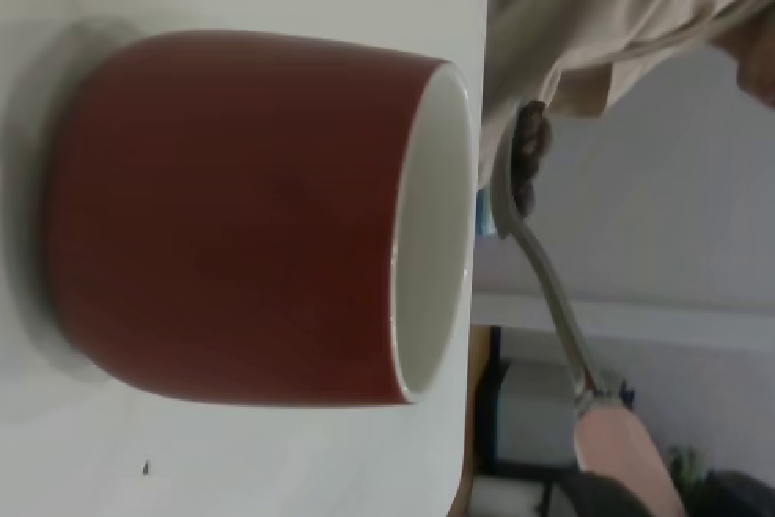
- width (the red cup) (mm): 114
